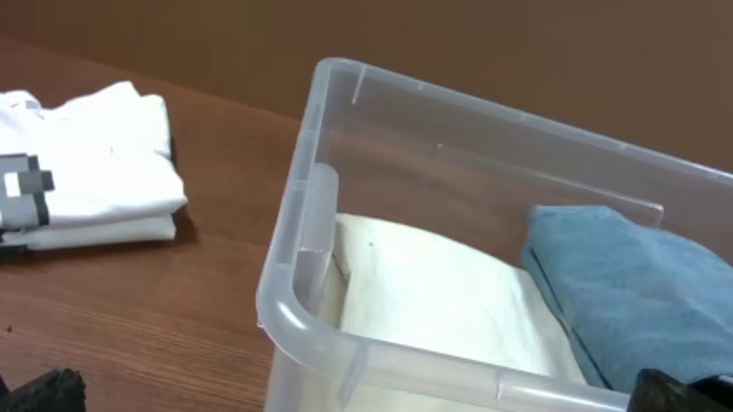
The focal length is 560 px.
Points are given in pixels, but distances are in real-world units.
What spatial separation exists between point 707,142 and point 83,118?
0.617 meters

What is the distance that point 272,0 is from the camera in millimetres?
546

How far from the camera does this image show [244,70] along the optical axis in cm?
58.4

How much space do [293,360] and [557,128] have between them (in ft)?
0.960

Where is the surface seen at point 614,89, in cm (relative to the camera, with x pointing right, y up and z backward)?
(25.8, 12.2, -58.2)

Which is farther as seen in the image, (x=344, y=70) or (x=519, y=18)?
(x=519, y=18)

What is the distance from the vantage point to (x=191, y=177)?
0.451 metres

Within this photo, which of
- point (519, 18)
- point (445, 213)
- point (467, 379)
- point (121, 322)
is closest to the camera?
point (467, 379)

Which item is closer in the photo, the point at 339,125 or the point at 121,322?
the point at 121,322

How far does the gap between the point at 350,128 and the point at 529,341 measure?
0.183 metres

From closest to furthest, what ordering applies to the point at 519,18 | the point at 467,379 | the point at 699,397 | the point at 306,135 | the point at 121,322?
the point at 699,397 < the point at 467,379 < the point at 306,135 < the point at 121,322 < the point at 519,18

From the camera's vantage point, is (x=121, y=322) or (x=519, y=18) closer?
(x=121, y=322)

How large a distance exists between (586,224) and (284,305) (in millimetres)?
292

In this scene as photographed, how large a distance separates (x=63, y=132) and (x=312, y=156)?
24.4 cm

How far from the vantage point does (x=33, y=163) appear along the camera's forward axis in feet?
1.131

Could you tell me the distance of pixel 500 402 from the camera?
16.4cm

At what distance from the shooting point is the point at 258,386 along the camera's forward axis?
299 mm

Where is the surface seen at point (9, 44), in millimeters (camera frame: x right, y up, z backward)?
(-361, 163, -558)

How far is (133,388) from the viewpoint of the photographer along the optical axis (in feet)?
0.906

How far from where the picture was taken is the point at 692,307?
0.317 m

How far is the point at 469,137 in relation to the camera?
39.7cm

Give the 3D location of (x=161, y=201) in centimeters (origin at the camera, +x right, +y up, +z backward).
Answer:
(-13.0, 0.3, -35.6)

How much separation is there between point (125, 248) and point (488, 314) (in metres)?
0.230
